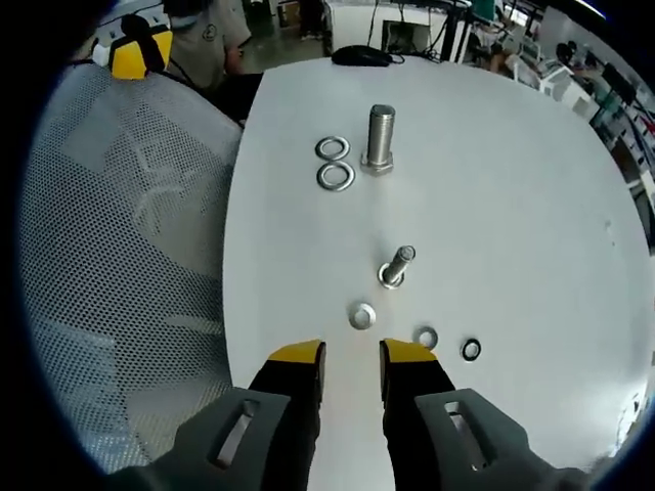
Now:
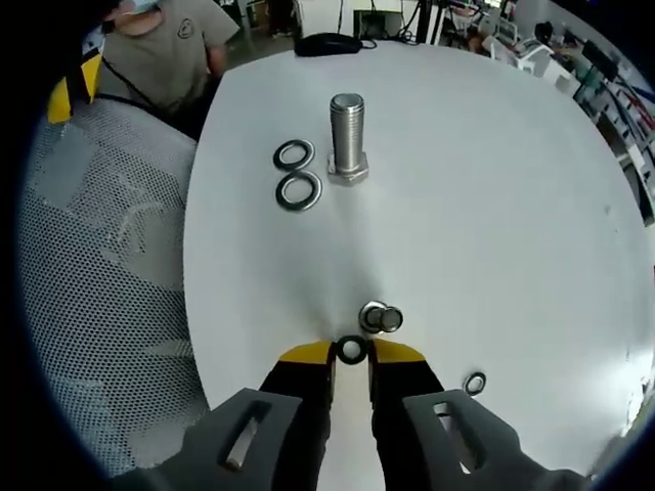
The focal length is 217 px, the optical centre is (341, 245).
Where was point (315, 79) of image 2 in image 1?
[351, 86]
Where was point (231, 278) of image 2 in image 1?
[271, 241]
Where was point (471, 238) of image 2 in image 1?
[473, 228]
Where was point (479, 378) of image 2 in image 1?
[474, 345]
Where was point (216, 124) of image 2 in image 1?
[260, 115]
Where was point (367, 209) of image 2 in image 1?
[390, 196]
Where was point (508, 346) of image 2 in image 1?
[502, 324]
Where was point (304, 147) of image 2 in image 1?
[341, 143]
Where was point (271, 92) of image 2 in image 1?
[311, 93]
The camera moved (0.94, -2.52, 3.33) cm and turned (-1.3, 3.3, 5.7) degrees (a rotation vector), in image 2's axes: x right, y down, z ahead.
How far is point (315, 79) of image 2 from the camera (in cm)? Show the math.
Match in image 1: (351, 86)
Lens distortion: too large to triangulate
Estimated depth ≈ 22.0 cm
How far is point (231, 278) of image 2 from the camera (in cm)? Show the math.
Match in image 1: (271, 241)
Lens distortion: too large to triangulate
Estimated depth ≈ 14.0 cm
